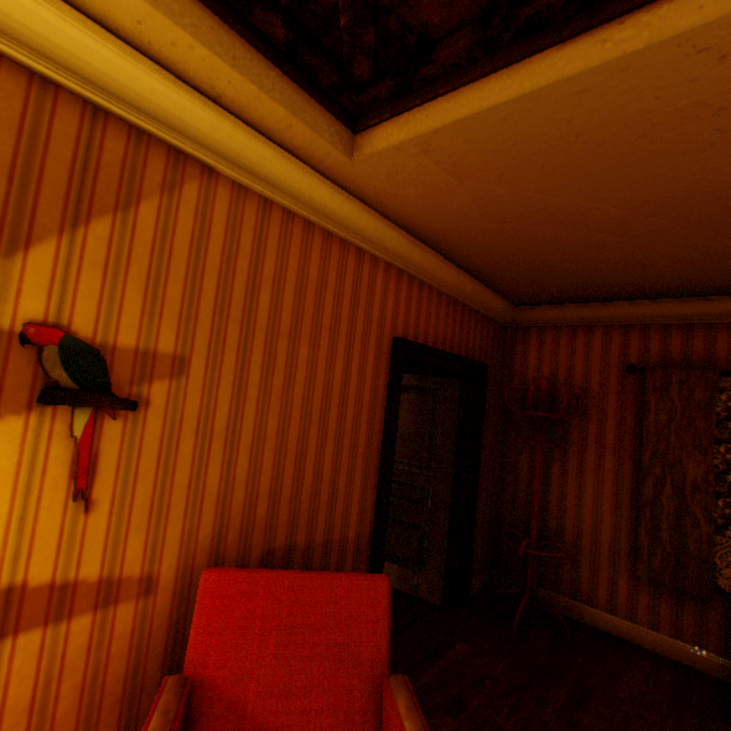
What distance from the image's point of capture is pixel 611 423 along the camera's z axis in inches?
161

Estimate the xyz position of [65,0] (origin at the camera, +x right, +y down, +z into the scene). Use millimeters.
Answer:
(-1017, -1234, 1278)

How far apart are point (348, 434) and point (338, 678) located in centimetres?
131

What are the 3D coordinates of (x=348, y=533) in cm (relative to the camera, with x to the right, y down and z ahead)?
(-12, 113, 272)

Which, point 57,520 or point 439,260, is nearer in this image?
point 57,520

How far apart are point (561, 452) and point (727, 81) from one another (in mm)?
3609

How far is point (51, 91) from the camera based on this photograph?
1350mm

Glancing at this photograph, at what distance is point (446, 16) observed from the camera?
1.46m

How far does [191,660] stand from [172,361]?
1.20m

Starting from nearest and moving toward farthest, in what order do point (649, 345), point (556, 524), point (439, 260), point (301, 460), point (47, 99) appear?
point (47, 99) < point (301, 460) < point (439, 260) < point (649, 345) < point (556, 524)

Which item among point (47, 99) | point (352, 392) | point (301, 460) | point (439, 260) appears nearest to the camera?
point (47, 99)

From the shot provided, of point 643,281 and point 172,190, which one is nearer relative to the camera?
point 172,190

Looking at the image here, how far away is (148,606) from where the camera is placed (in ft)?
5.60

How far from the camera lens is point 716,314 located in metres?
3.63

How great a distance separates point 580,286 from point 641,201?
5.46ft

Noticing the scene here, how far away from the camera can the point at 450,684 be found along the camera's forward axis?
9.56 ft

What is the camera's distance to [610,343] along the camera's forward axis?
4.16 metres

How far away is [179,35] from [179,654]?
2.56 m

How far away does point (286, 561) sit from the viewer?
90.7 inches

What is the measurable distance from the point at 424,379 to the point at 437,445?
2.31 ft

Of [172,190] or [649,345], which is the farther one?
[649,345]

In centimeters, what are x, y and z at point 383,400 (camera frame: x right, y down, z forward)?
(13, 26, 296)

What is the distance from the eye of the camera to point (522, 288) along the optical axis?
3.99 meters
